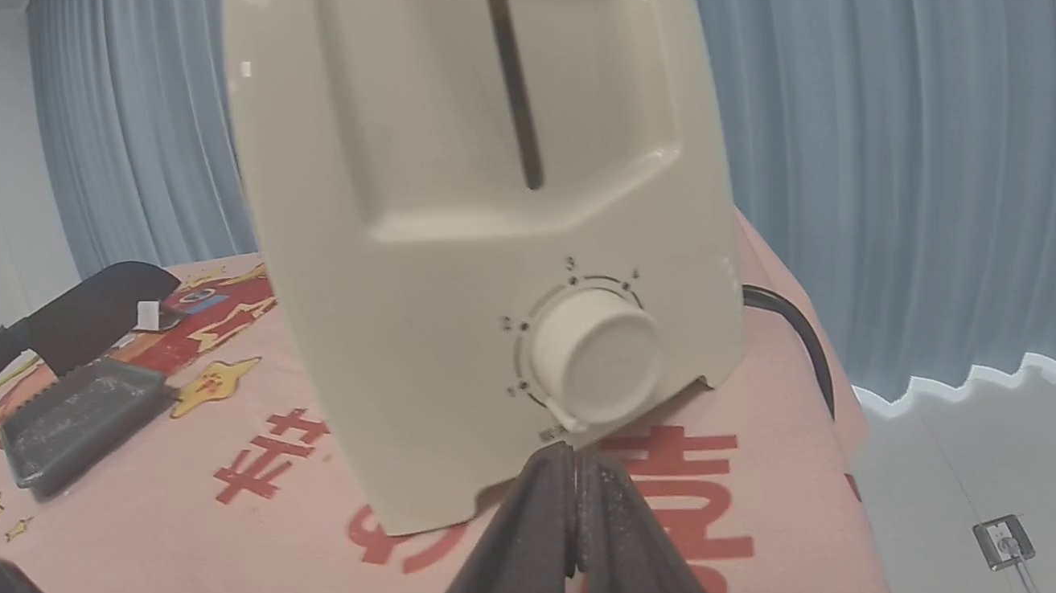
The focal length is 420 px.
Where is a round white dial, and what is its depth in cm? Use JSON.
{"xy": [593, 343], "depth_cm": 8.4}
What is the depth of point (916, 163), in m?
0.740
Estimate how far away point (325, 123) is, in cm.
6.9
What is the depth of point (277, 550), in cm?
8.6
